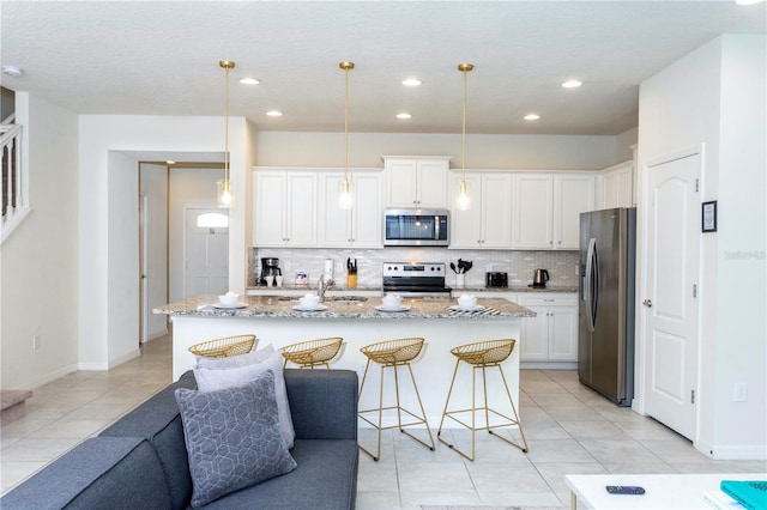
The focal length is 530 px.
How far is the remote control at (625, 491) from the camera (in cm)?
204.3
